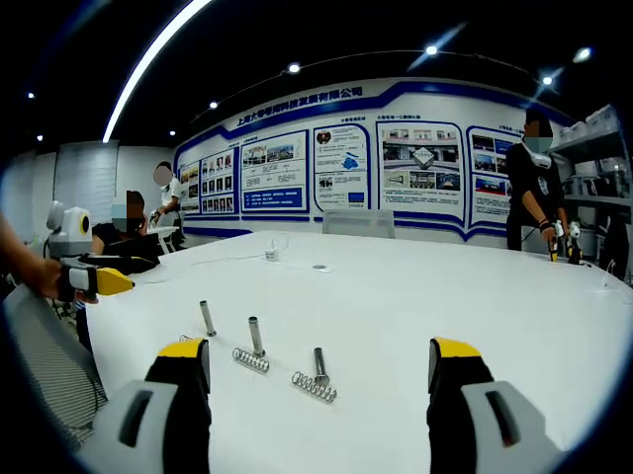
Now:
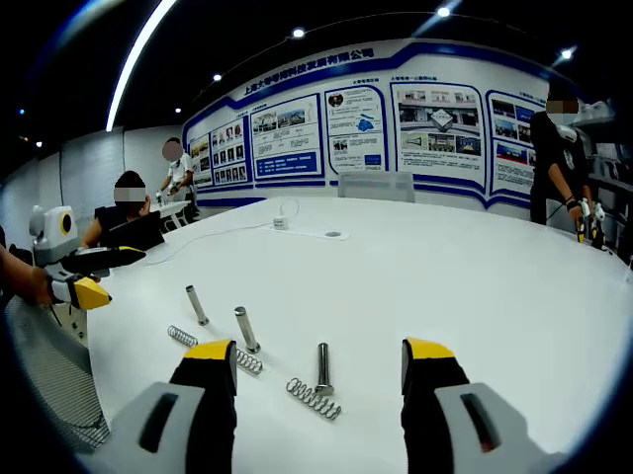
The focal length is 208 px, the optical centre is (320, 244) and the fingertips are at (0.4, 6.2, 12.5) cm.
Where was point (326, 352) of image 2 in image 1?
[321, 354]
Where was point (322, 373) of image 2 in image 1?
[319, 368]
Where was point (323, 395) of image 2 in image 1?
[322, 384]
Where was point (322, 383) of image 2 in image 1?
[320, 374]
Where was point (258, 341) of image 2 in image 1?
[263, 347]
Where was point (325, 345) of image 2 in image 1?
[320, 349]
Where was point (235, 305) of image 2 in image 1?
[249, 315]
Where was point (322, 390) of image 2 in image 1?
[321, 380]
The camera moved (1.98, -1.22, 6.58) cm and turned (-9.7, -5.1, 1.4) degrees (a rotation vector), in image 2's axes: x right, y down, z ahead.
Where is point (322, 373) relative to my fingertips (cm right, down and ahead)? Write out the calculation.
Match in image 1: (319, 368)
Lens distortion: large, but it mostly cancels out here
Corrected for the turn = (319, 368) rotated by (9.7, 5.1, -1.4) degrees = (339, 324)
Parallax in y = 324 - 373 = -49 px
Pixels from centre = 324 - 244 = 80 px
Depth = (focal length * move down - pixels from centre * move ahead) / parallax = (208 * (-1.22) - 80 * 6.58) / (-49) = (-253.76 - 526.4) / (-49) = -780.16 / (-49) = 15.9 cm
Right of the camera ~ 0.2 cm
Down from the camera ~ 11.5 cm
From the fingertips = (right, down, depth) - fingertips = (0.2, 11.5, 15.9) - (0.4, 6.2, 12.5) = (-0.2, 5.3, 3.4) cm
Is that point where the fingertips would close? no
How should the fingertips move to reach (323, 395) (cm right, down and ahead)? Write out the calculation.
Match in image 1: (322, 384)
Lens distortion: large, but it mostly cancels out here
Corrected for the turn = (322, 384) rotated by (9.7, 5.1, -1.4) degrees = (342, 338)
Parallax in y = 338 - 395 = -57 px
Pixels from centre = 338 - 244 = 94 px
Depth = (focal length * move down - pixels from centre * move ahead) / parallax = (208 * (-1.22) - 94 * 6.58) / (-57) = (-253.76 - 618.52) / (-57) = -872.28 / (-57) = 15.3 cm
Right of the camera ~ 0.3 cm
Down from the camera ~ 13.8 cm
From the fingertips = (right, down, depth) - fingertips = (0.3, 13.8, 15.3) - (0.4, 6.2, 12.5) = (-0.1, 7.6, 2.8) cm
Is that point where the fingertips would close? no
